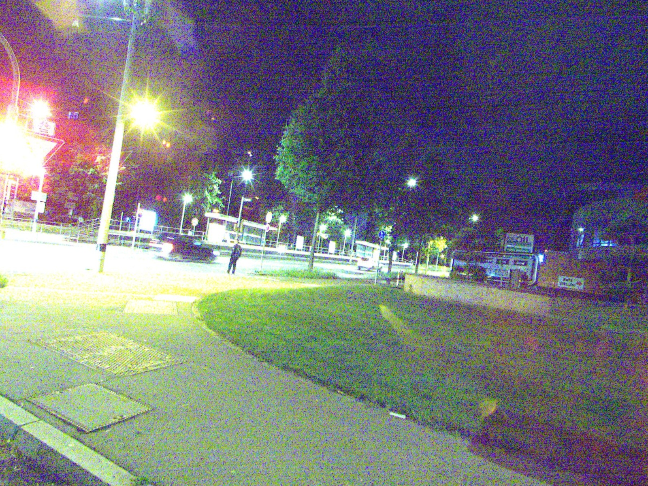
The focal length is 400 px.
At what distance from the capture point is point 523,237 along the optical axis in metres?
60.3

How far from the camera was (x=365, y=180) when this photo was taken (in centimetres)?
2415

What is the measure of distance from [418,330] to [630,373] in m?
2.57

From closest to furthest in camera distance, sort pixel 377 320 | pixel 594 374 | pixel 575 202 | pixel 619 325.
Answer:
pixel 594 374
pixel 377 320
pixel 619 325
pixel 575 202

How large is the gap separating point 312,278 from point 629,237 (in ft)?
48.8

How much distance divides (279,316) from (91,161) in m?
47.9

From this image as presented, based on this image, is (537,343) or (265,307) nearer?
(537,343)

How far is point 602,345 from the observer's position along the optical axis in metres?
5.93

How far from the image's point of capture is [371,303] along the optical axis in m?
7.38

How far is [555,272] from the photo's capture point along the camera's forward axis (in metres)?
58.1

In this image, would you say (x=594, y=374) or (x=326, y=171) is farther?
(x=326, y=171)

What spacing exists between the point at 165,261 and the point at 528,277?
23925 mm

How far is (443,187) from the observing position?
4195cm

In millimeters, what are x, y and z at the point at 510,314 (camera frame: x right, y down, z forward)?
(3117, 1162, 6853)

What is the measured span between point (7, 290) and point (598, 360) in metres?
10.5

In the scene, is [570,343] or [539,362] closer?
[539,362]

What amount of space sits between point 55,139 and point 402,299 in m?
8.30

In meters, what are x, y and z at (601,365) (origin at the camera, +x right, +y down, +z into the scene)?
(3.50, 1.49, 5.21)

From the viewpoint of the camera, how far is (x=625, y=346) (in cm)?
608

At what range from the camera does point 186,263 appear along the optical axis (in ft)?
76.6

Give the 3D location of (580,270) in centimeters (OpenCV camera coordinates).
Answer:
(3529, 369, 5685)

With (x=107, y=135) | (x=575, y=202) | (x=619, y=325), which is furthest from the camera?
(x=575, y=202)

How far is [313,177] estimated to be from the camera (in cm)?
2338
